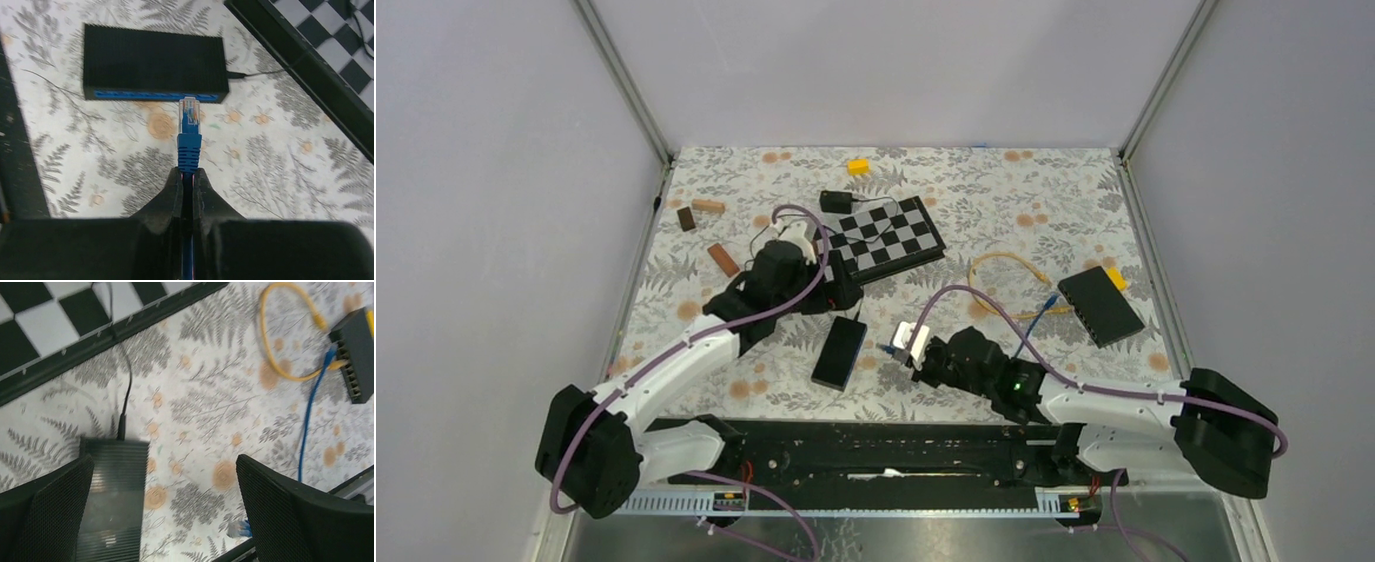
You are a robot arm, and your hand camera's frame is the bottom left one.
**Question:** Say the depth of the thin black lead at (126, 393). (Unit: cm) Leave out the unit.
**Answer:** 27.3

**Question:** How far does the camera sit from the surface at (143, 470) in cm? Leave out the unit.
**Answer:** 25.6

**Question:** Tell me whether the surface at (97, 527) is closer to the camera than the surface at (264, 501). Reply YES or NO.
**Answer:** NO

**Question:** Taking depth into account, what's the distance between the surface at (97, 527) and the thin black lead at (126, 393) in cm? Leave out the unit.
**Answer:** 14.0

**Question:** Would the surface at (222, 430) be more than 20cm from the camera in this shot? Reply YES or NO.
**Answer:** YES

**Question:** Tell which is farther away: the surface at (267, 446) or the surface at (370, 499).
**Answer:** surface at (370, 499)

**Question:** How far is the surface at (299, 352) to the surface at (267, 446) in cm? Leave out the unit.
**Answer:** 17.4

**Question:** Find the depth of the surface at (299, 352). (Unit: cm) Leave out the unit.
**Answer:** 43.9

